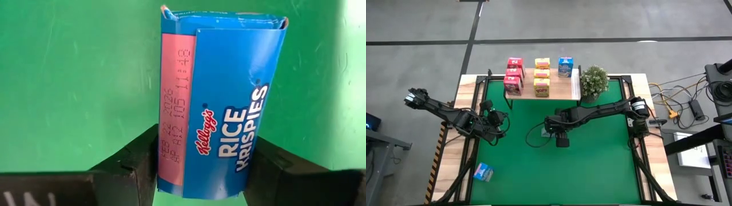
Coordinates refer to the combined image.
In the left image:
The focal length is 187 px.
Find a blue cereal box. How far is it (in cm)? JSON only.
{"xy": [220, 103], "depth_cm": 6.5}
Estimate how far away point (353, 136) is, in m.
0.235
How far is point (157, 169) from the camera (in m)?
0.088
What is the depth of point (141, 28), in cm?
19.5
